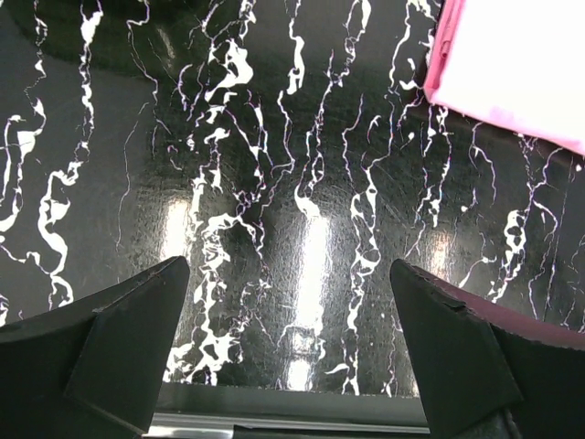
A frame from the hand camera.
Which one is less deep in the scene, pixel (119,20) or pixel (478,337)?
Pixel (478,337) is in front.
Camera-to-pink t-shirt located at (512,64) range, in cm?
31.6 cm.
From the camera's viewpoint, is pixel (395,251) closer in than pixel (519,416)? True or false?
False.
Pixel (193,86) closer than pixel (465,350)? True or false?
False.
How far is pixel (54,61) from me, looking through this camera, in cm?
Pixel (54,61) sits about 29.4 cm away.
